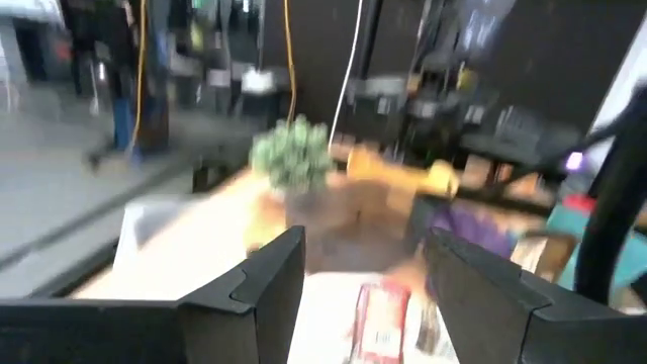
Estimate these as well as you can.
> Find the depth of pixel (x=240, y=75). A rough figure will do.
Somewhere near 2.1m.
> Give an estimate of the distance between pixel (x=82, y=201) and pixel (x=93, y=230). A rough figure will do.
It's about 0.4m.
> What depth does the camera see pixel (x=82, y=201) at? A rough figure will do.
Maybe 2.1m.
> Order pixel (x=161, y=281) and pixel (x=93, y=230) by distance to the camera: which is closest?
pixel (x=161, y=281)
